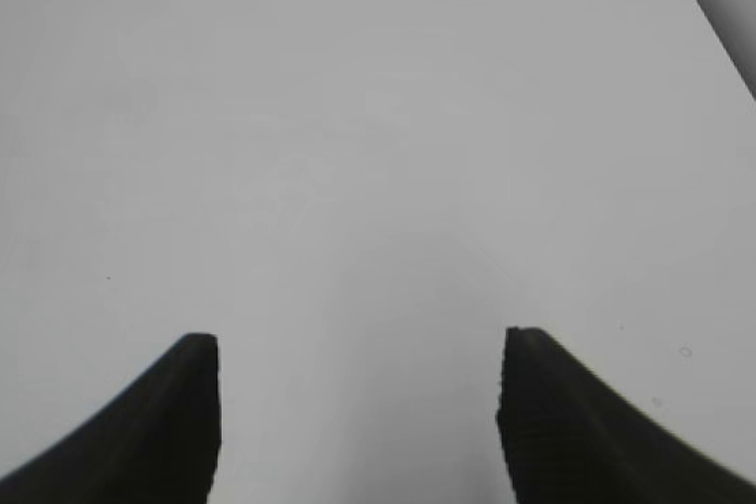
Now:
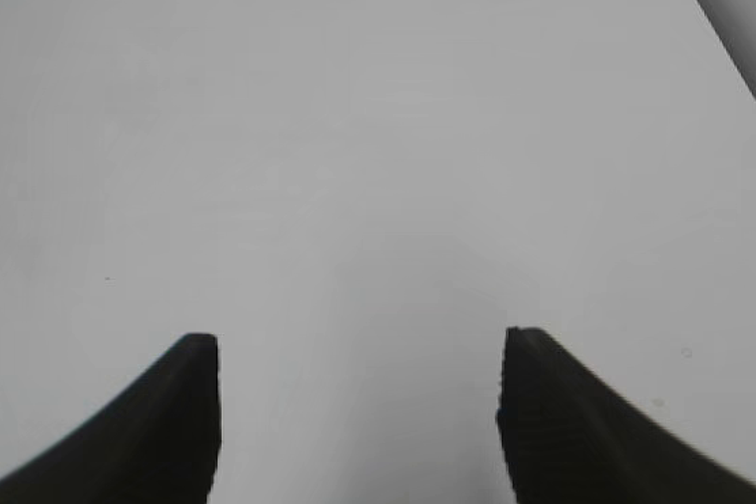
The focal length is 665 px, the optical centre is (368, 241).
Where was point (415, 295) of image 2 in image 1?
[415, 295]
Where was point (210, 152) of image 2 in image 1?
[210, 152]
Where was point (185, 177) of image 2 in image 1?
[186, 177]
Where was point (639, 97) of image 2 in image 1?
[639, 97]
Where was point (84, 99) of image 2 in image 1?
[85, 99]
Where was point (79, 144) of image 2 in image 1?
[80, 144]
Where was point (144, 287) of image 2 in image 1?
[145, 287]
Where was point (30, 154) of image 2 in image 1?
[31, 153]
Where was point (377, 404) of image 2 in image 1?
[377, 404]
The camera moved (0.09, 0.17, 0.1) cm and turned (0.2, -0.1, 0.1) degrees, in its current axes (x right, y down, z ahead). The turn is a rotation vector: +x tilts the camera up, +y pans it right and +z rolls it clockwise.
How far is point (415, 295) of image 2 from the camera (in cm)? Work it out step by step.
In image 1: (415, 295)
Lens distortion: small
Without the rotation = (415, 295) rotated by (-0.2, 0.1, -0.1) degrees = (416, 297)
Parallax in y = 297 − 295 = 2 px, too small to triangulate
Estimated depth ≈ 39.6 cm
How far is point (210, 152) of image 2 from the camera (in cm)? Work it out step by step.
In image 1: (210, 152)
Lens distortion: small
Without the rotation = (210, 152) rotated by (-0.2, 0.1, -0.1) degrees = (211, 155)
Parallax in y = 155 − 152 = 3 px, too small to triangulate
Estimated depth ≈ 46.2 cm
